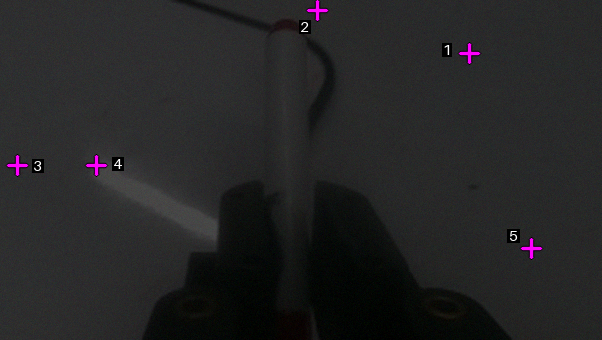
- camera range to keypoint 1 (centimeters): 18.9
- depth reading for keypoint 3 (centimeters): 14.3
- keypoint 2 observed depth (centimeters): 19.6
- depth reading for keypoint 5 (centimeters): 14.7
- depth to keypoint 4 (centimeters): 14.5
